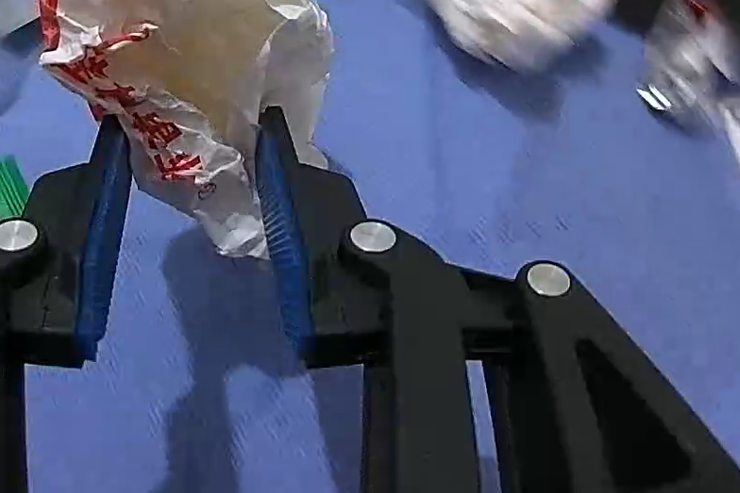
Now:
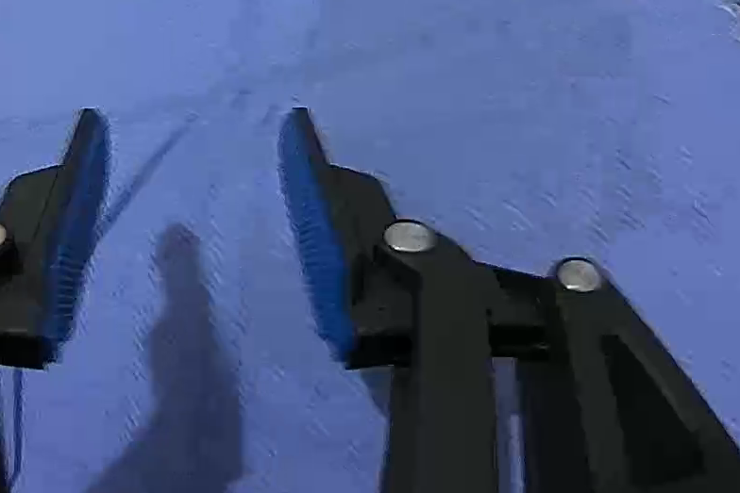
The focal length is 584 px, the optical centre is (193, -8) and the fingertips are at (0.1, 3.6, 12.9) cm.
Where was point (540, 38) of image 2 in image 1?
[681, 226]
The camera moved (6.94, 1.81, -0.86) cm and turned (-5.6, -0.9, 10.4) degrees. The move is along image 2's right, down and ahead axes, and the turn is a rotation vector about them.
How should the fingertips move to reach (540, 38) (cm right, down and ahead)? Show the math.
Match in image 1: (681, 226)
Lens distortion: too large to triangulate
Estimated depth ~ 12.8 cm
Right of the camera ~ 8.8 cm
Down from the camera ~ 1.2 cm
Offset = (right, down, depth) - fingertips = (8.8, 1.2, 12.8) - (0.1, 3.6, 12.9) = (8.7, -2.4, -0.1) cm
Would the fingertips close on that exact spot? no
